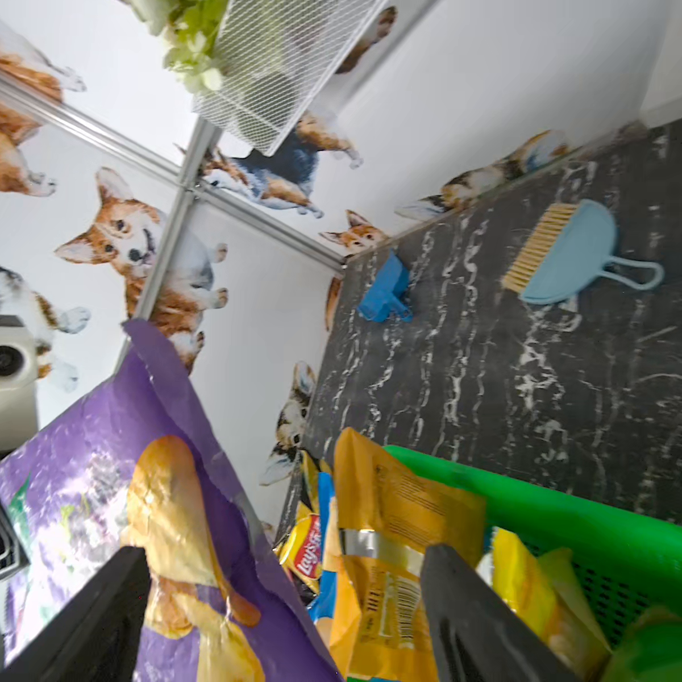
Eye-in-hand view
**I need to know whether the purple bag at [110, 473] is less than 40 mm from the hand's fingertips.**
Nope.

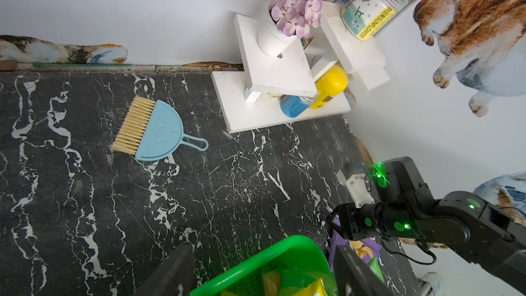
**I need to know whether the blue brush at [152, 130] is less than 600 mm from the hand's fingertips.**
Yep.

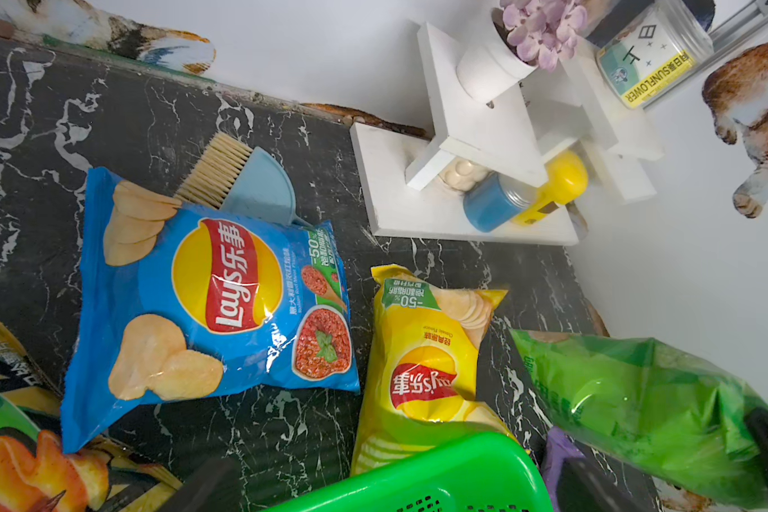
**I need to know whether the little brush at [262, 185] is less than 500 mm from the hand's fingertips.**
Yep.

